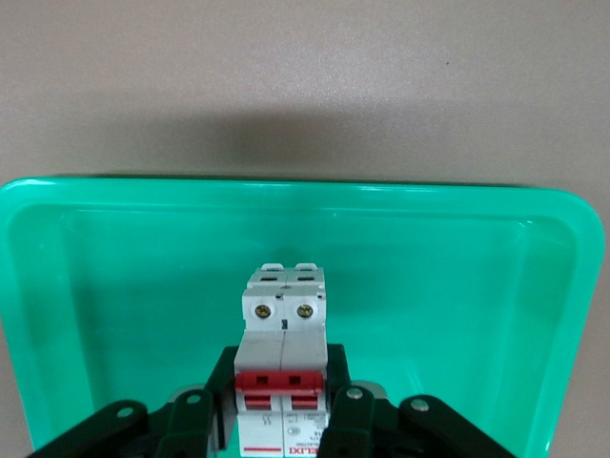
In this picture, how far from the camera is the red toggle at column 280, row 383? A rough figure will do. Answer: 134 millimetres
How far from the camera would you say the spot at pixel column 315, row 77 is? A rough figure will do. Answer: 197 millimetres
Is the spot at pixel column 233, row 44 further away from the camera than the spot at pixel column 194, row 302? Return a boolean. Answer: False
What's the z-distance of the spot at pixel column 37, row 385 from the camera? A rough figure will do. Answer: 223 millimetres
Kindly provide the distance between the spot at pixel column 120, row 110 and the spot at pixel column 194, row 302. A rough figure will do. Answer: 122 millimetres
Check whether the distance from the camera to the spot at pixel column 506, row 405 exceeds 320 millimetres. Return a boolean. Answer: False
